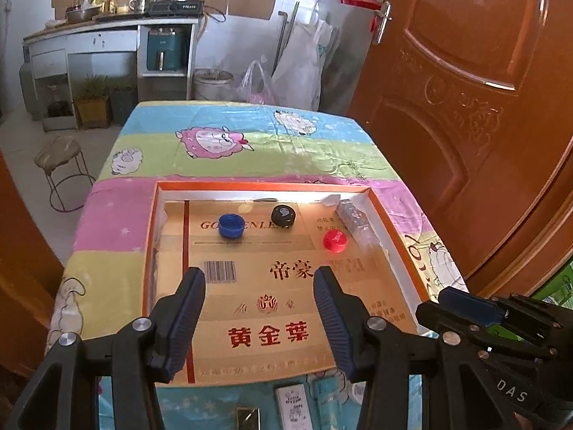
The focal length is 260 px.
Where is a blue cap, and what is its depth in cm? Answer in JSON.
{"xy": [231, 225], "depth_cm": 29.7}
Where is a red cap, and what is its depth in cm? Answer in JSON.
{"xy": [335, 239], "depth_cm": 30.7}
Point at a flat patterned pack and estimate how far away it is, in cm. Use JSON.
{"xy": [296, 413], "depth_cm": 17.0}
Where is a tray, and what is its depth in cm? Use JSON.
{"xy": [393, 231], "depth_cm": 32.0}
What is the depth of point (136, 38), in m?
1.18
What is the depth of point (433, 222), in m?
0.65
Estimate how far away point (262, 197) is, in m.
0.35
